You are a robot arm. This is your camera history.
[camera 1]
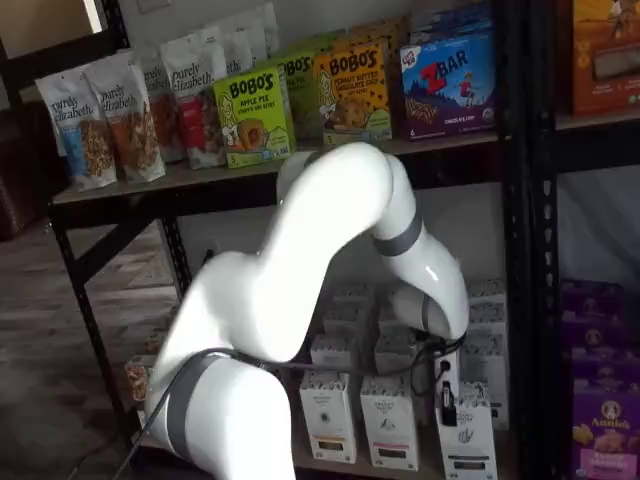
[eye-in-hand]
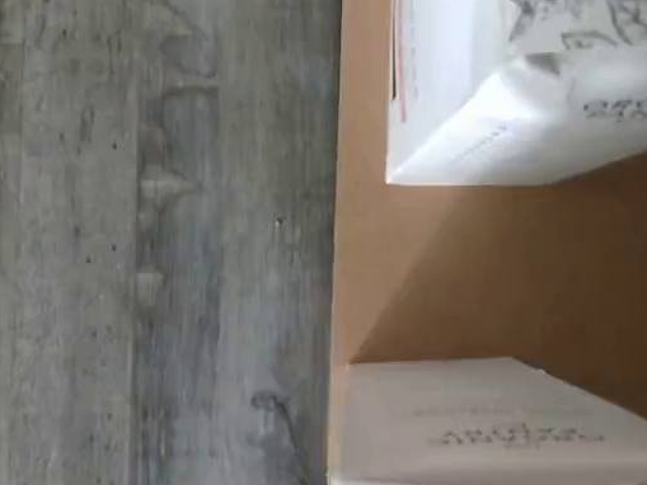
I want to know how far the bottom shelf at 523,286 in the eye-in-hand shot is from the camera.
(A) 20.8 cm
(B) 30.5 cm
(B) 30.5 cm

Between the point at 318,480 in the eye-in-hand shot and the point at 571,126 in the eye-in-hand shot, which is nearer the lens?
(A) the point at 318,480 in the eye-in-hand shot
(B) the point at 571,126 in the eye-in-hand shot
(B) the point at 571,126 in the eye-in-hand shot

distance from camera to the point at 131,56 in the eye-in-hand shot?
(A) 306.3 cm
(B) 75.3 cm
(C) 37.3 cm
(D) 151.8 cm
(C) 37.3 cm

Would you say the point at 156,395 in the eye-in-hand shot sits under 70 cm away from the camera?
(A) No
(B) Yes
(B) Yes

